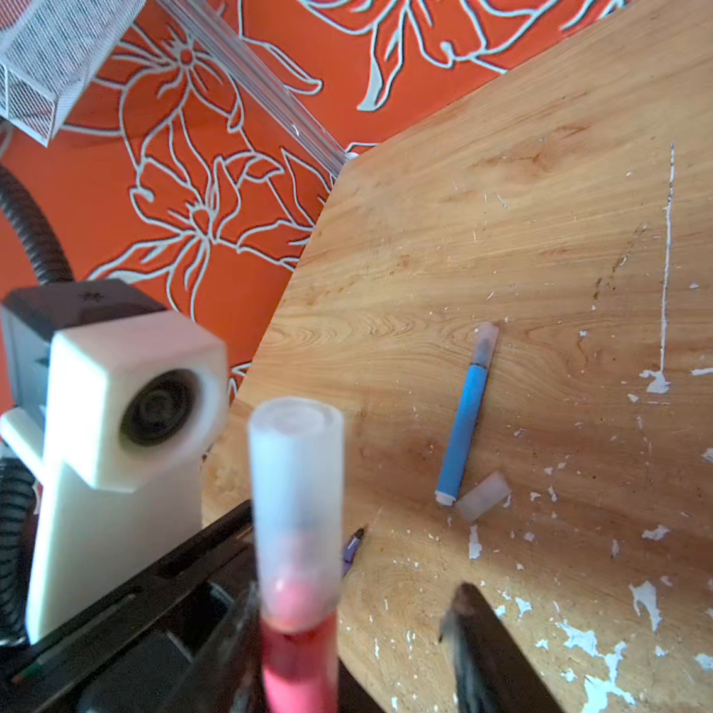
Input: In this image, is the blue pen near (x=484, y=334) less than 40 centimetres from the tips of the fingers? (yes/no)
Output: Yes.
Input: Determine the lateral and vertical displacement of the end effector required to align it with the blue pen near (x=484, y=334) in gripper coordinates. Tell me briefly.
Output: You'd move 10 centimetres to the right and 4 centimetres down.
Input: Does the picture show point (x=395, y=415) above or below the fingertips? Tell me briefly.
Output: In the picture, point (x=395, y=415) is above the fingertips.
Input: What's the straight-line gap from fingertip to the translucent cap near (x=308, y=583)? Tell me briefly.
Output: Estimated at 3 centimetres.
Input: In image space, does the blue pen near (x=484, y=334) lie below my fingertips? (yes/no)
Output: No.
